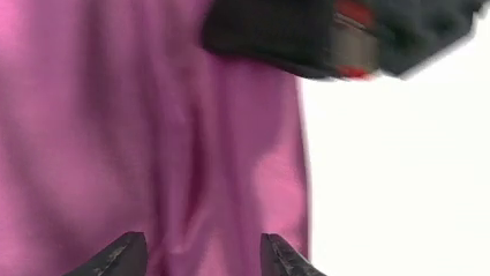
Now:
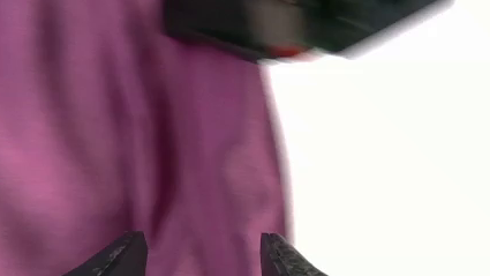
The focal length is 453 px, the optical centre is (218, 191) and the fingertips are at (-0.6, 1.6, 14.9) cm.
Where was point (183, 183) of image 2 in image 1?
[212, 185]
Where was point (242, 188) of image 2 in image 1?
[269, 193]
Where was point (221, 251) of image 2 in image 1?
[243, 251]
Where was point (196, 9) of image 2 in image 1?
[249, 29]
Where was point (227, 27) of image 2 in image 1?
[288, 49]
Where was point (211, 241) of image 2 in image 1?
[236, 242]
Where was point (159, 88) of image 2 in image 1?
[194, 96]
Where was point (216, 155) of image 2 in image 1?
[246, 160]
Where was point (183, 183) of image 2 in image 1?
[212, 185]
